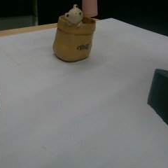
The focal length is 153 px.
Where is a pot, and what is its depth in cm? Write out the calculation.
Location: (73, 38)
Edge pixels: (69, 62), (80, 9)
Span in the image = √((80 − 69)² + (62 − 9)²) = 54 px
Real span ≈ 10.0 cm
Distance = focal length × real span / span in the image = 153 × 10.0 / 54 = 28.3 cm
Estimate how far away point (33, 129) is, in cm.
17.8
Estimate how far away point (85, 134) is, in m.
0.180
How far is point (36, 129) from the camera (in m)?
0.178
